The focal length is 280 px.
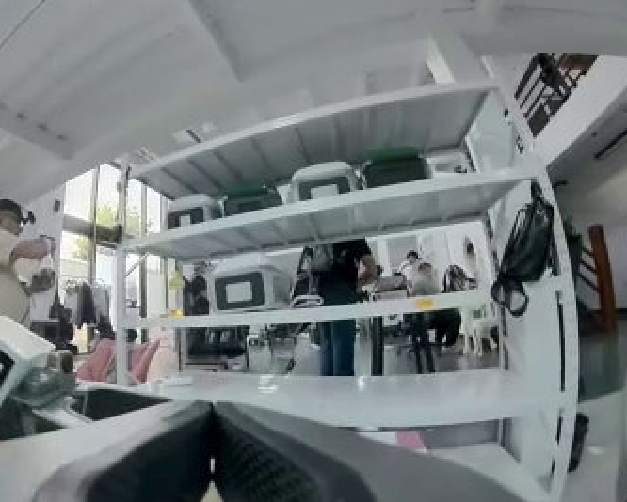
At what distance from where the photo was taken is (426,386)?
1289mm

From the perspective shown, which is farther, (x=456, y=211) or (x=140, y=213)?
(x=140, y=213)

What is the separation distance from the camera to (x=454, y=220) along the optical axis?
160.0 cm

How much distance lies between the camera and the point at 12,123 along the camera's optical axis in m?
1.42

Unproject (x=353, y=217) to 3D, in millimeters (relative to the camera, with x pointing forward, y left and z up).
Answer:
(1310, -177, 150)

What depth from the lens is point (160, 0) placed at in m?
1.22

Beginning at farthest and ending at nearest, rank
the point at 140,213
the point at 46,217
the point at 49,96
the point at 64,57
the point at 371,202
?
the point at 140,213 → the point at 46,217 → the point at 49,96 → the point at 64,57 → the point at 371,202

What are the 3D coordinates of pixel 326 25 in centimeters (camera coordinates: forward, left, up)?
(176.0, -19.2, 155.7)

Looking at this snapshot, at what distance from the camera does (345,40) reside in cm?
182.6

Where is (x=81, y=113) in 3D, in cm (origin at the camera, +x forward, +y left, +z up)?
(180.9, 193.5, 128.8)

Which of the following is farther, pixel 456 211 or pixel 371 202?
pixel 456 211

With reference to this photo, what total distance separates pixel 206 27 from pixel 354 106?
1.06m

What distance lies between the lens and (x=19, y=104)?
4.525 feet

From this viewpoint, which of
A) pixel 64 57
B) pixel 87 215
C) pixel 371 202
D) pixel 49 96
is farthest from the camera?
pixel 87 215

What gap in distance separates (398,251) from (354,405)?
18.212ft

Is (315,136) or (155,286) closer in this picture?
(315,136)

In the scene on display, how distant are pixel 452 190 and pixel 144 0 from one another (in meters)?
1.93

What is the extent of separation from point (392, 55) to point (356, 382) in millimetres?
2062

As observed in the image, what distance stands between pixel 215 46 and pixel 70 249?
4.48 meters

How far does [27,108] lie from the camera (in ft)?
4.79

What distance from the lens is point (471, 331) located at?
3.51 m

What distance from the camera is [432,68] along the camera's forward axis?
6.089 feet

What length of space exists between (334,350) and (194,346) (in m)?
1.12
